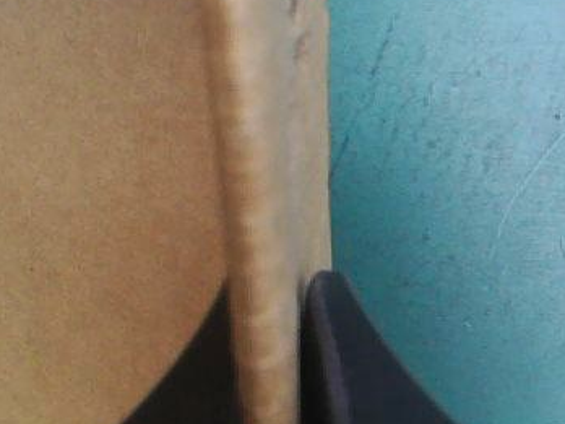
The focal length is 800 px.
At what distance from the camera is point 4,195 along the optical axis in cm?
18.0

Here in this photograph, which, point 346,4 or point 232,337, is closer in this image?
point 232,337

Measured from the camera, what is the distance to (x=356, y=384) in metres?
0.09

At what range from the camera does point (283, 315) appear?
92 mm

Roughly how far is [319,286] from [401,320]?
0.23 metres

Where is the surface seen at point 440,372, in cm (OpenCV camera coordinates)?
(6.4, 6.4, 33.6)

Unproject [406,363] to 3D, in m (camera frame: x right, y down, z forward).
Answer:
(0.051, 0.061, 0.339)

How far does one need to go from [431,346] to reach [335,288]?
9.19 inches

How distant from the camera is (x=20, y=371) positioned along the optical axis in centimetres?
19.9

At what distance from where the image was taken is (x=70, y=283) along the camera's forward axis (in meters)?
0.19

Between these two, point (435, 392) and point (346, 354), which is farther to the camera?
point (435, 392)

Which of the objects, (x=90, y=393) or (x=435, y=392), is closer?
(x=90, y=393)

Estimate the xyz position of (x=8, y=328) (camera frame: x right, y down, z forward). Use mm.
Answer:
(-65, 27, 194)

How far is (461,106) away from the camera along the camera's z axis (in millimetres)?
344

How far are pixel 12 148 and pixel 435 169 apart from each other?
210mm

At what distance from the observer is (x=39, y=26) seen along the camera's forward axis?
163mm

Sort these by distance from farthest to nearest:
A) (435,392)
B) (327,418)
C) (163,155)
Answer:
(435,392)
(163,155)
(327,418)

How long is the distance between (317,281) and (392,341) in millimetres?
234

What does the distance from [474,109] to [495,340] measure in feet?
0.31

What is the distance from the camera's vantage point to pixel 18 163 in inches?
6.94

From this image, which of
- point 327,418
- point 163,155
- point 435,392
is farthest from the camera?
point 435,392

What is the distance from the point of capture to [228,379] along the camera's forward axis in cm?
9.0

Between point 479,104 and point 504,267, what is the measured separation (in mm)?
69
